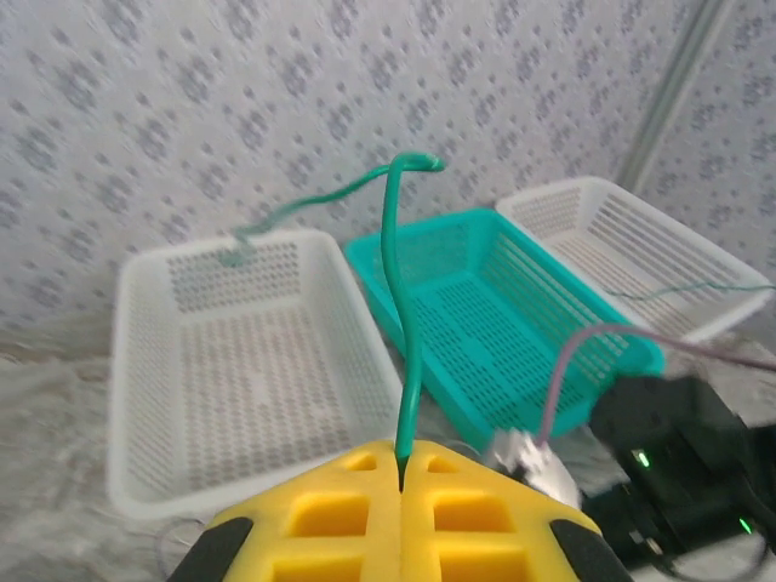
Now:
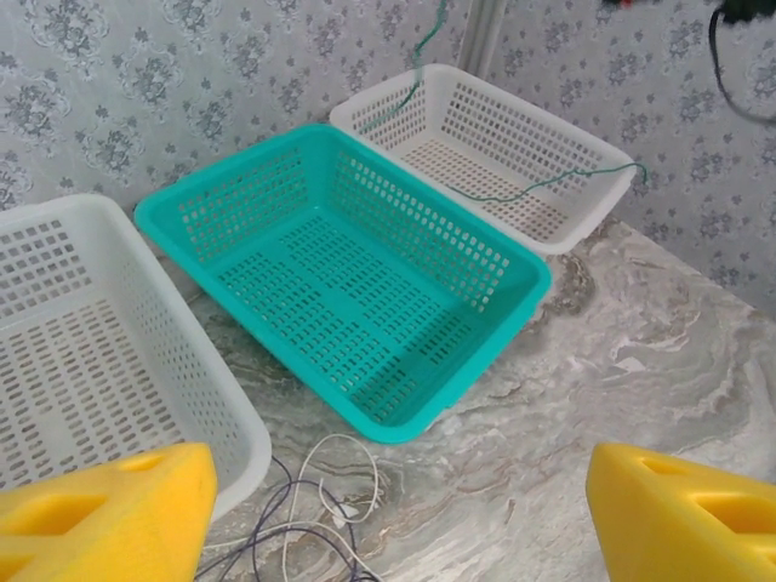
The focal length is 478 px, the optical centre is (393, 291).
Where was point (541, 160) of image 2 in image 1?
[678, 270]
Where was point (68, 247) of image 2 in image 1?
[294, 264]
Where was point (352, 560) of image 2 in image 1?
hidden
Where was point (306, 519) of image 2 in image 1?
hidden
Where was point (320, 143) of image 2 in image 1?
[485, 224]
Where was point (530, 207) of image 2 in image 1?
[659, 310]
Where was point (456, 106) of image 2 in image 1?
[605, 213]
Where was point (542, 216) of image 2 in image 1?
[671, 319]
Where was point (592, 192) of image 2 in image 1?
[724, 305]
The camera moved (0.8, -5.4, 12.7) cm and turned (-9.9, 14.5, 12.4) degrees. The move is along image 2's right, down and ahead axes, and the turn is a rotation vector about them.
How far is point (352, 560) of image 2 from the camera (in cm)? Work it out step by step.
In image 1: hidden, so can't triangulate
Estimated depth ≈ 38.2 cm
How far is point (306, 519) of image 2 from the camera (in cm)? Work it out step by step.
In image 1: hidden, so can't triangulate
Estimated depth ≈ 39.7 cm
